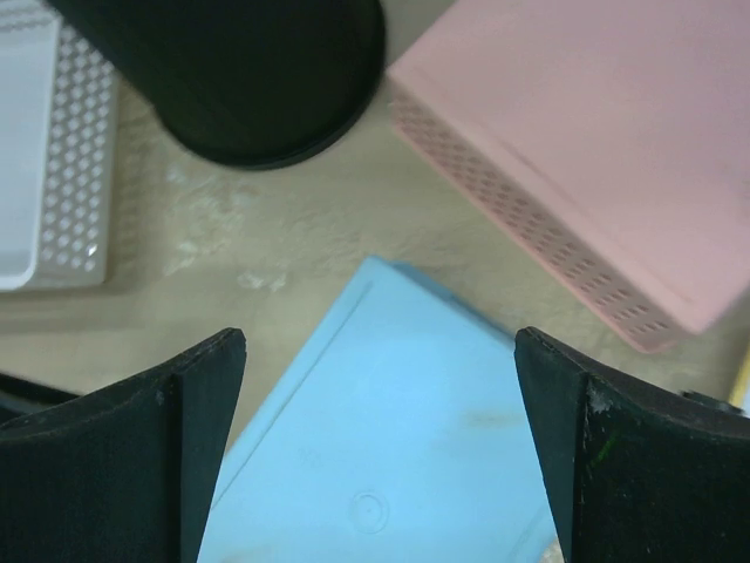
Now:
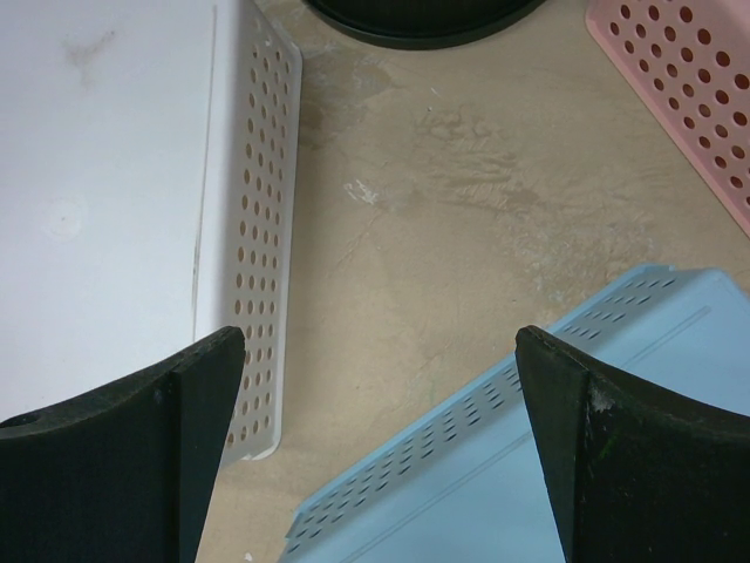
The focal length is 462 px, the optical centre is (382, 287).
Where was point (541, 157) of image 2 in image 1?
[377, 230]
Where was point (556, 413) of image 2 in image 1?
on the gripper
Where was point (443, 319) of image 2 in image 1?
hidden
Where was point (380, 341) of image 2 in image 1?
hidden
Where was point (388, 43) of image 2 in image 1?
[252, 168]
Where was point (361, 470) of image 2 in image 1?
hidden
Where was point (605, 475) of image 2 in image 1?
on the gripper
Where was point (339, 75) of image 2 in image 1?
[222, 197]
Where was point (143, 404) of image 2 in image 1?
on the gripper
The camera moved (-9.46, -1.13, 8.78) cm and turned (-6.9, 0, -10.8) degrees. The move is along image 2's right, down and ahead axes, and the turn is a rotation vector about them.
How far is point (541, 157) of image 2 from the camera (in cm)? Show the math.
In image 1: (377, 230)
Lens distortion: small
Without the rotation = (377, 230) rotated by (6.9, 0, 10.8) degrees = (393, 173)
Parallax in x = 393 − 541 = -148 px
Pixels from centre = 393 − 382 = 11 px
Depth = (focal length × move right − pixels from centre × move ahead) / parallax = (462 × (-9.46) − 11 × 8.78) / (-148) = (-4370.52 − 96.58) / (-148) = -4467.1 / (-148) = 30.2 cm
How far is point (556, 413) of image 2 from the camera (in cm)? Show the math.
In image 1: it moves with the camera, so can't triangulate
Estimated depth ≈ 11.7 cm
